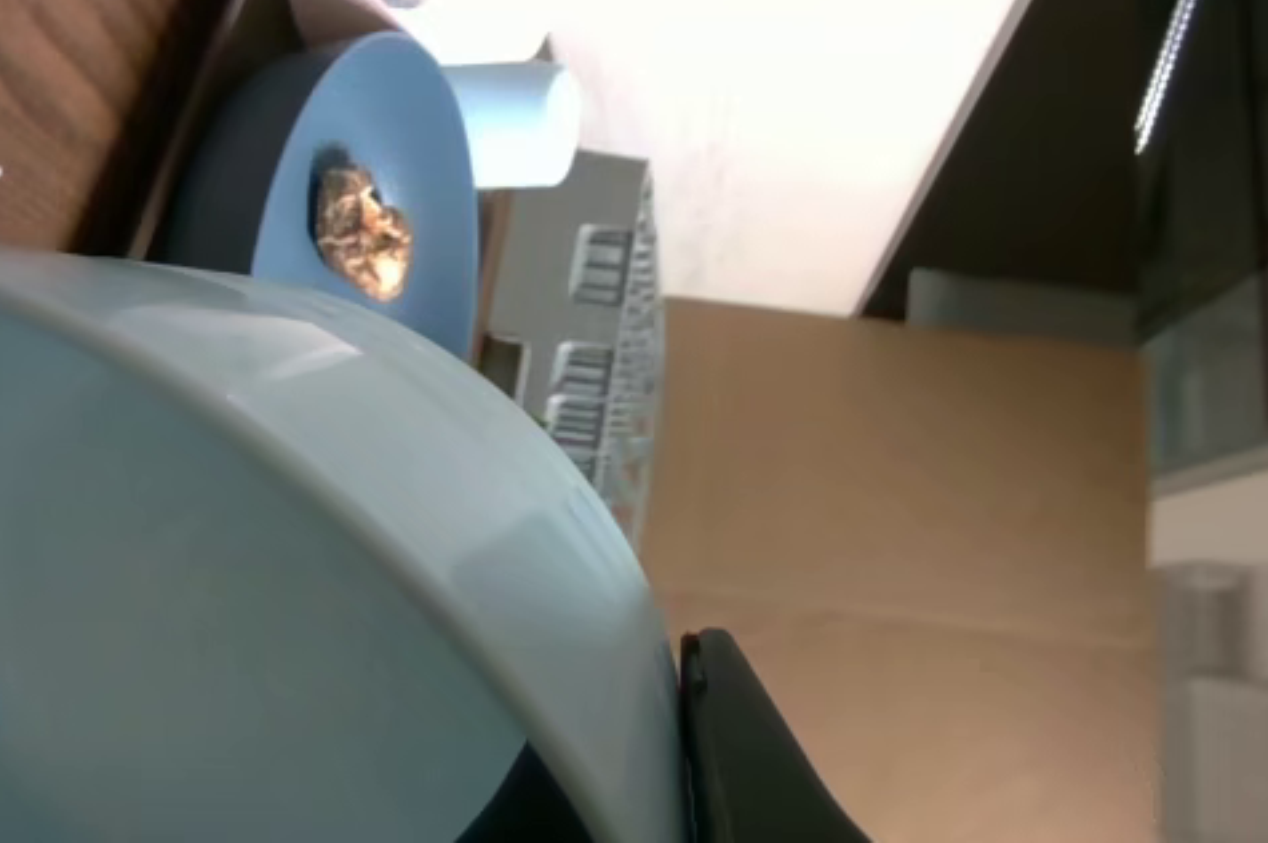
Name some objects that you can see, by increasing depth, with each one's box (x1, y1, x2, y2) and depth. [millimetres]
- blue bowl: [160, 32, 478, 357], 337 mm
- brown food piece: [312, 165, 414, 301], 359 mm
- brown cardboard box: [643, 301, 1156, 843], 1137 mm

